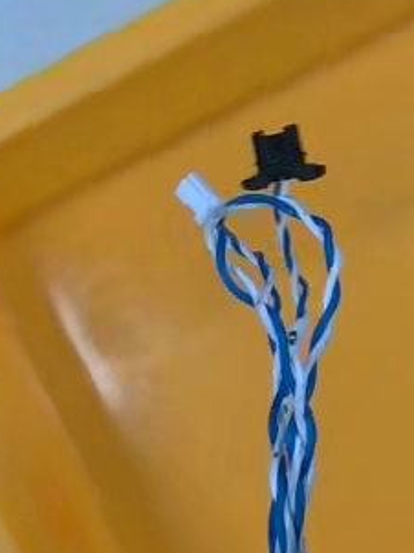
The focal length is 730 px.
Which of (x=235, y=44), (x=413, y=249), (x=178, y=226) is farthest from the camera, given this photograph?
(x=178, y=226)

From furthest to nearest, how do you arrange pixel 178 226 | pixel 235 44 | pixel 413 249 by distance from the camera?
1. pixel 178 226
2. pixel 413 249
3. pixel 235 44

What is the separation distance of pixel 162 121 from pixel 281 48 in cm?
5.2

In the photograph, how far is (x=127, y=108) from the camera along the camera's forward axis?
0.881ft

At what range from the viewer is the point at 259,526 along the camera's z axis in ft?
0.954

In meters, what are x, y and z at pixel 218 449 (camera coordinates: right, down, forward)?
(0.005, 0.072, 0.295)

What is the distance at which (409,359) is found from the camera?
28.1 cm

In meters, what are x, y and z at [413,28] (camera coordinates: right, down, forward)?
(0.080, -0.095, 0.287)

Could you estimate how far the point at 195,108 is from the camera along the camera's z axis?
289 mm

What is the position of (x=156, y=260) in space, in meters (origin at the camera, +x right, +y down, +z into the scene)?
(-0.020, -0.006, 0.305)

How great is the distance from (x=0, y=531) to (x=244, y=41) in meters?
0.186

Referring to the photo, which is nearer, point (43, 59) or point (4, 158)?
point (4, 158)

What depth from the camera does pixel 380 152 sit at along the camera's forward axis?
0.944 feet

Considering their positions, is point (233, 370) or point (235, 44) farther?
point (233, 370)

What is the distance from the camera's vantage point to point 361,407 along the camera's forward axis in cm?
28.5

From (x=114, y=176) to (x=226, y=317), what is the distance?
0.240 ft

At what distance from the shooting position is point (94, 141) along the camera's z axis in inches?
11.08

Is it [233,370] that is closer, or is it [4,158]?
[4,158]

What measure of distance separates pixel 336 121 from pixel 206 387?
118 mm

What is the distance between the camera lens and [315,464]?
11.28 inches

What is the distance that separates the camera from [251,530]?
0.955 feet

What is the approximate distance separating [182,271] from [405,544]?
145 millimetres

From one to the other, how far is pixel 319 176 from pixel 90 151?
0.290 ft
